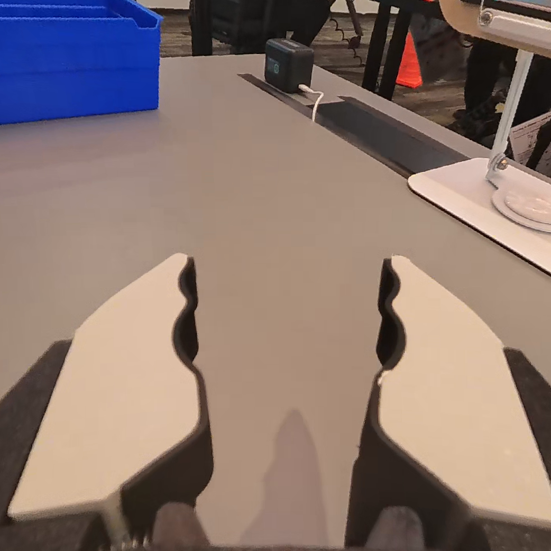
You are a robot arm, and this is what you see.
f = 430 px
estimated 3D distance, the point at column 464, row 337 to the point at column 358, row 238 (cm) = 28.4
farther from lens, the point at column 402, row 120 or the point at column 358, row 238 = point at column 402, row 120
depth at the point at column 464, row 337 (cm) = 9.1
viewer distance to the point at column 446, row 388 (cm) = 7.9
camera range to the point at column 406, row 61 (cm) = 360.1
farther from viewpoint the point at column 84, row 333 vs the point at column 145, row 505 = point at column 84, row 333
